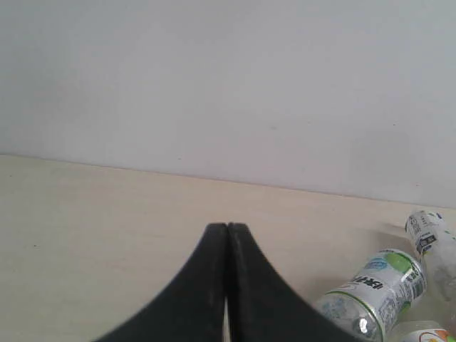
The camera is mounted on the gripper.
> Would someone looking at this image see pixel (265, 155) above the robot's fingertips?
yes
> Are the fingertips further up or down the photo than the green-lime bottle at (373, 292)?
up
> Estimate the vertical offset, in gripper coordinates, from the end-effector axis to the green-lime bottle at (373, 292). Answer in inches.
down: 7.5in
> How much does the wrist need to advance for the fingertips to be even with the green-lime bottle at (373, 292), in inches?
7.6in
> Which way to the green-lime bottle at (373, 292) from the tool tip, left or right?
right
